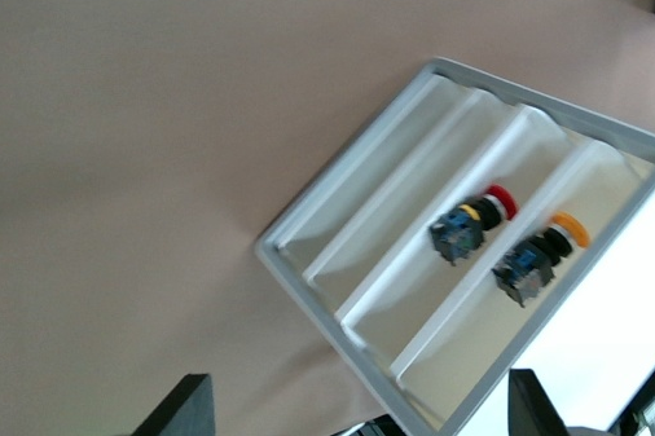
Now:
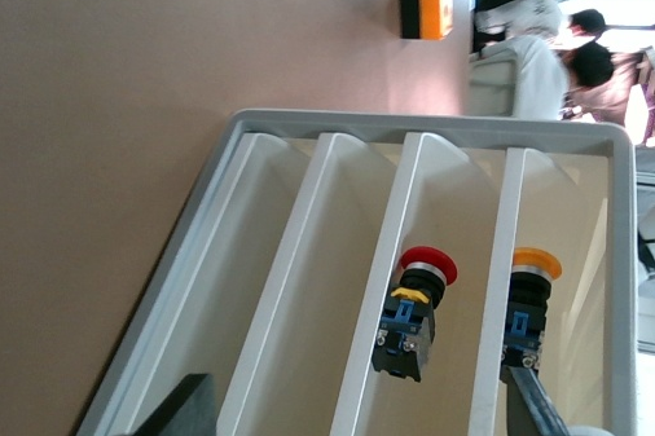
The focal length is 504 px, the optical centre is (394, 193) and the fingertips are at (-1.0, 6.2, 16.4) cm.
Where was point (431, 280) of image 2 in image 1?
[491, 209]
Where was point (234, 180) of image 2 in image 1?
[412, 104]
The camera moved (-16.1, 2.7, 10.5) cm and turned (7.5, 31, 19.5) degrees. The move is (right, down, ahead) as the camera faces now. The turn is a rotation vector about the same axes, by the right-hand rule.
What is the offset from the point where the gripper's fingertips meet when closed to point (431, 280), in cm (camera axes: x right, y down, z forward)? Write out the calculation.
Match in image 1: (491, 209)
Lens distortion: small
With the camera's turn undone = (491, 209) rotated by (-7.5, -31, -19.5) degrees = (226, 292)
Disparity in x = 226 - 431 = -205 px
Pixels from centre = 226 - 394 = -168 px
Depth = (focal length * move right - pixels from centre * move ahead) / disparity = (504 * (-16.1) - (-168) * 10.5) / (-205) = (-8114.4 - (-1764)) / (-205) = -6350.4 / (-205) = 31.0 cm
Right of the camera = (x - centre x) * depth / focal length = (431 - 394) * 31.0 / 504 = 2.3 cm
Down from the camera = (y - centre y) * depth / focal length = (280 - 193) * 31.0 / 504 = 5.4 cm
From the fingertips = (right, down, depth) - fingertips = (2.3, 5.4, 31.0) - (-1.0, 6.2, 16.4) = (3.3, -0.8, 14.6) cm
Between the fingers? no
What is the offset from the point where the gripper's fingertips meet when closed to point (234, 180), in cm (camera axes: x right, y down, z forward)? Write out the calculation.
Match in image 1: (412, 104)
Lens distortion: small
With the camera's turn undone = (412, 104) rotated by (-7.5, -31, -19.5) degrees = (97, 213)
Disparity in x = 97 - 234 = -137 px
Pixels from centre = 97 - 394 = -297 px
Depth = (focal length * move right - pixels from centre * move ahead) / disparity = (504 * (-16.1) - (-297) * 10.5) / (-137) = (-8114.4 - (-3118.5)) / (-137) = -4995.9 / (-137) = 36.5 cm
Right of the camera = (x - centre x) * depth / focal length = (234 - 394) * 36.5 / 504 = -11.6 cm
Down from the camera = (y - centre y) * depth / focal length = (180 - 193) * 36.5 / 504 = -0.9 cm
From the fingertips = (right, down, depth) - fingertips = (-11.6, -0.9, 36.5) - (-1.0, 6.2, 16.4) = (-10.6, -7.1, 20.1) cm
Between the fingers? no
